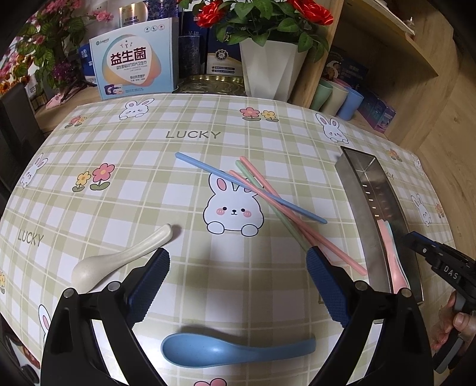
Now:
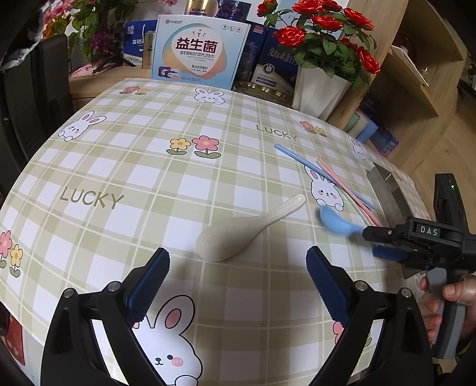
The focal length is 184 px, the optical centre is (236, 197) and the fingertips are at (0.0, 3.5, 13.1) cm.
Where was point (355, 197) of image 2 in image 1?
[285, 209]
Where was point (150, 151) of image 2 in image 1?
[62, 191]
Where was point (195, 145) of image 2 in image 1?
[93, 177]
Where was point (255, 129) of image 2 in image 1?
[163, 137]
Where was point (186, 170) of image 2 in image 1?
[78, 207]
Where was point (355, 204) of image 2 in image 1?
[287, 220]
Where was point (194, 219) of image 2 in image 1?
[74, 255]
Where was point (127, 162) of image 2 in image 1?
[49, 204]
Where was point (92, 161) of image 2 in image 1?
[33, 206]
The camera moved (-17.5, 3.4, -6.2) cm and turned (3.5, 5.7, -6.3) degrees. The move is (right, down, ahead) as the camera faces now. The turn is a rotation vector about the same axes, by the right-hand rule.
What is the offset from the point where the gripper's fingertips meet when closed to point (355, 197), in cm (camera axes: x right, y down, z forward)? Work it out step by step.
In image 1: (285, 209)
Lens distortion: too large to triangulate
Depth: about 28.1 cm
Right of the camera: about 21.3 cm
Down from the camera: about -0.1 cm
Offset = (right, down, depth) - fingertips = (21.3, -0.1, 28.1) - (0.0, 3.5, 13.1) = (21.3, -3.6, 15.0) cm
Between the fingers? no
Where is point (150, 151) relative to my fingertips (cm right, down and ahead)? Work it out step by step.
In image 1: (62, 191)
Lens distortion: too large to triangulate
Depth: about 22.8 cm
Right of the camera: about -11.9 cm
Down from the camera: about -6.4 cm
Offset = (right, down, depth) - fingertips = (-11.9, -6.4, 22.8) - (0.0, 3.5, 13.1) = (-11.9, -9.9, 9.7) cm
Between the fingers? no
